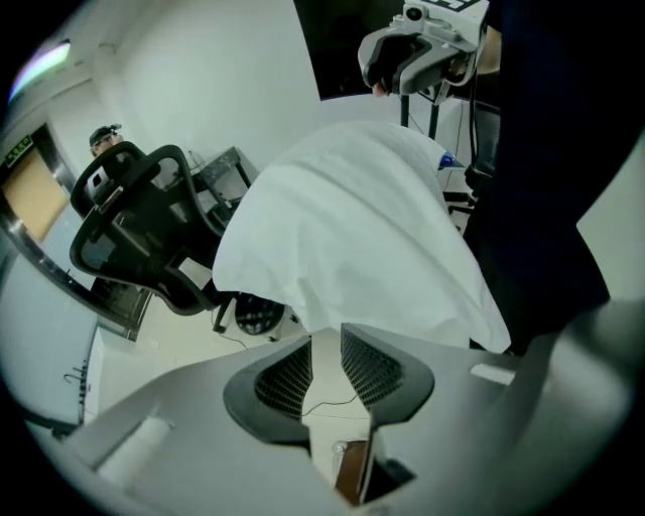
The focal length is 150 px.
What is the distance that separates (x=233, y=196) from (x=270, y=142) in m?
0.746

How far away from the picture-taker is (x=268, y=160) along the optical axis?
1221 millimetres

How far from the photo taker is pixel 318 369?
72.1 cm

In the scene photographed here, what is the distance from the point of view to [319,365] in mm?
733

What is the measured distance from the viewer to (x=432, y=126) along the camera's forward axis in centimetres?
66.9

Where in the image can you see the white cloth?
[353, 222]

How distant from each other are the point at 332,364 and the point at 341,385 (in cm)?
12.6

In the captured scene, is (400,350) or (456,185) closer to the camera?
(400,350)

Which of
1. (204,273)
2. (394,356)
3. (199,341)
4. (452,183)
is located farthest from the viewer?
(452,183)

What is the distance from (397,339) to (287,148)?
4.774 ft

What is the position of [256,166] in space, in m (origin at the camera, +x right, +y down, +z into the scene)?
(-0.654, -0.817, 1.269)

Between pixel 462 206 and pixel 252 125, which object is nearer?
pixel 252 125

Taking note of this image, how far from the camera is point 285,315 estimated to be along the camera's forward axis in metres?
0.956

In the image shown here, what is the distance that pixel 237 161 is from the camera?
1.156 m

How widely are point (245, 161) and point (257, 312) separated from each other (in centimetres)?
133.4

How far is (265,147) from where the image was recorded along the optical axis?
44.23 inches

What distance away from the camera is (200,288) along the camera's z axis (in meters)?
0.554

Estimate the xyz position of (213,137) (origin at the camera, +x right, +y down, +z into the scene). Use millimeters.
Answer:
(-1024, -1052, 1003)
